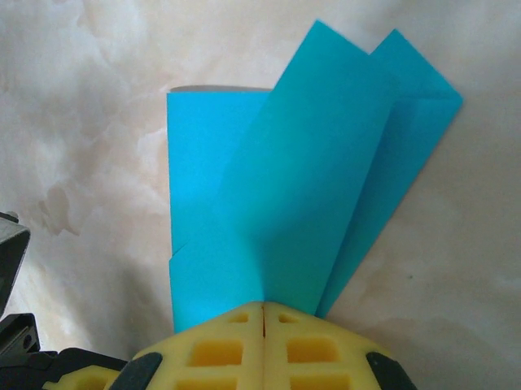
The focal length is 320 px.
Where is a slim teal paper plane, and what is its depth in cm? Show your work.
Location: (290, 176)
Opposite edges: (313, 27), (318, 314)
Apparent span = sqrt((318 - 313)^2 + (314 - 27)^2) = 287 px
Real span ≈ 6.9 cm
Depth = focal length * real span / apparent span = 320 * 6.9 / 287 = 7.7 cm
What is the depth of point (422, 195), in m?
0.064
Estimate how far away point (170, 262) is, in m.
0.115
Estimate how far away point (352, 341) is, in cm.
6.8
